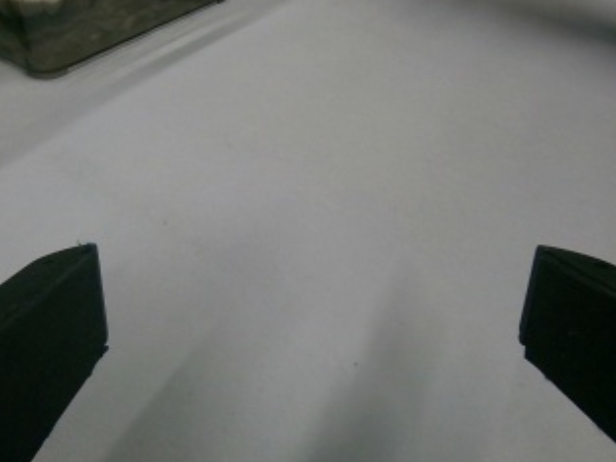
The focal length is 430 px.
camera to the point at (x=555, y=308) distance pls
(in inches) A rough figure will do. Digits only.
3
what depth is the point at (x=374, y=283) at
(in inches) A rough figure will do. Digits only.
6
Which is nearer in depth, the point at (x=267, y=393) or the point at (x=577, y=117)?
point at (x=267, y=393)
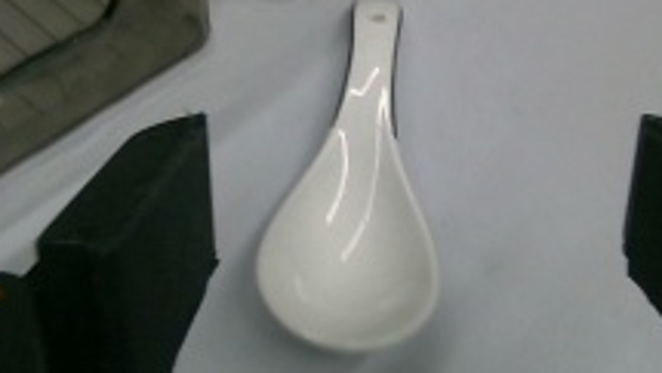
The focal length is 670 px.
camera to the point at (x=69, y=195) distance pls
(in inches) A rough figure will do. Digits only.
7
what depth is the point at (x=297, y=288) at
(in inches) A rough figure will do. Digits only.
6
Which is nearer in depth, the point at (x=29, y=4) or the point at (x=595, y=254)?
point at (x=595, y=254)
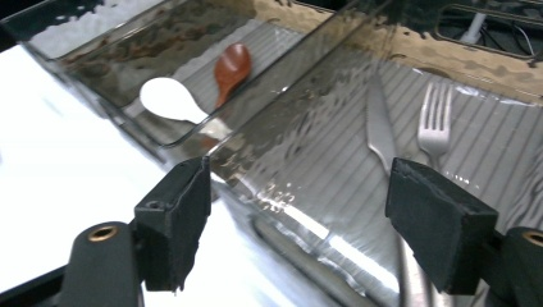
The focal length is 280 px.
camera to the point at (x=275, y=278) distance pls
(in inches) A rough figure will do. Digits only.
7
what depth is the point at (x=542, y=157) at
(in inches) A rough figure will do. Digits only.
8
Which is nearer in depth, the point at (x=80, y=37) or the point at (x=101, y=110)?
point at (x=101, y=110)
